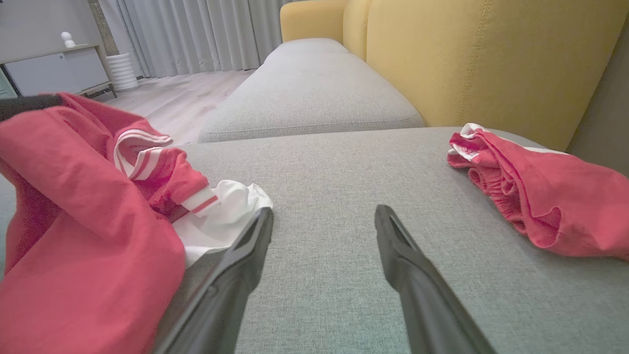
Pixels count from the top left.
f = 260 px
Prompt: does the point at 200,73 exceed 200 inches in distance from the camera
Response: No

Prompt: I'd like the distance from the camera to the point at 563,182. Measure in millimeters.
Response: Looks like 196 millimeters.

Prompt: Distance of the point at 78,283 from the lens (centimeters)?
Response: It's about 15.5 centimeters away.

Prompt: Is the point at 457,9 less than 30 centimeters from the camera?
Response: No

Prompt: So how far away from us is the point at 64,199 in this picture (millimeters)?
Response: Somewhere near 174 millimeters.

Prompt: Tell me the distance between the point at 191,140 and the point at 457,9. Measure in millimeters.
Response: Somewhere around 1393 millimeters.

